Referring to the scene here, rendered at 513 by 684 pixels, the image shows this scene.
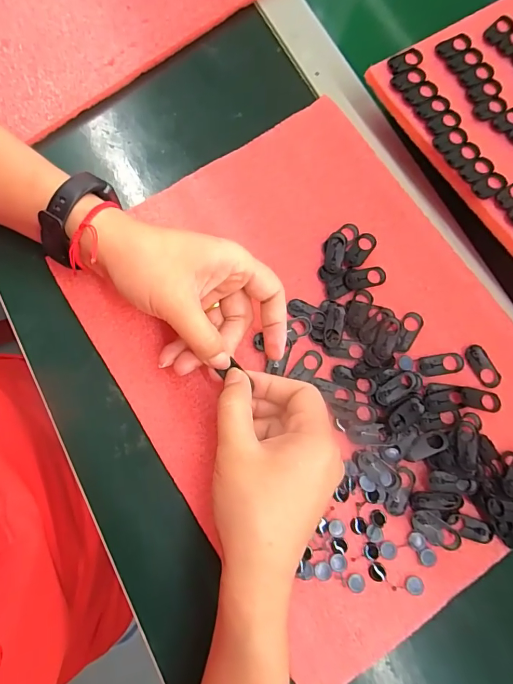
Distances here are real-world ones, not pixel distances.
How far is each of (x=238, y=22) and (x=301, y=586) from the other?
448 millimetres

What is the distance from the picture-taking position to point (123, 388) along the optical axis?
0.272 m

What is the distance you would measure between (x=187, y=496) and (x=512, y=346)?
25.2 centimetres

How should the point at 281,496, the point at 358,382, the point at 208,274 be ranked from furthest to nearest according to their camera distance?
the point at 358,382
the point at 208,274
the point at 281,496

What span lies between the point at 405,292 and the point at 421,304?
0.046 ft

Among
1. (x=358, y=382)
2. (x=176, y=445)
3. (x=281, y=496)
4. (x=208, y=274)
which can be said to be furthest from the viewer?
(x=358, y=382)

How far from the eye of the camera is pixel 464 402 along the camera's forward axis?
0.311m

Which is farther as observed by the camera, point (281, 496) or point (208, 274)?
point (208, 274)

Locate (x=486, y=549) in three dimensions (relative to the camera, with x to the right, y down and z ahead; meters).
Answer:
(0.145, 0.135, 0.297)

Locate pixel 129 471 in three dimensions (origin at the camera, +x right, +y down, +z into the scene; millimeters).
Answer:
(-89, 89, 272)

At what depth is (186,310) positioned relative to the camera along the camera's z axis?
226 millimetres

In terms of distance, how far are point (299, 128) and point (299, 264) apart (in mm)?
117

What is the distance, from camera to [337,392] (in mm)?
297

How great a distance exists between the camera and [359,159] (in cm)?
33.5

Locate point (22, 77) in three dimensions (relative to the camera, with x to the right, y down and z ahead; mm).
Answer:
(-191, -215, 300)

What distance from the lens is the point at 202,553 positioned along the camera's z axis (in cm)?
26.5

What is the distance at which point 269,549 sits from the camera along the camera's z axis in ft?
0.666

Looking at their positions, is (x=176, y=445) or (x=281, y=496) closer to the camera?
(x=281, y=496)

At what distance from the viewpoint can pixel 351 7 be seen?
704mm

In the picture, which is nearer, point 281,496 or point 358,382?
point 281,496

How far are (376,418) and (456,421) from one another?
5.5 cm

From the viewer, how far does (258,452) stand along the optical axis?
0.723 ft

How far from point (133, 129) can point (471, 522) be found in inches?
14.88
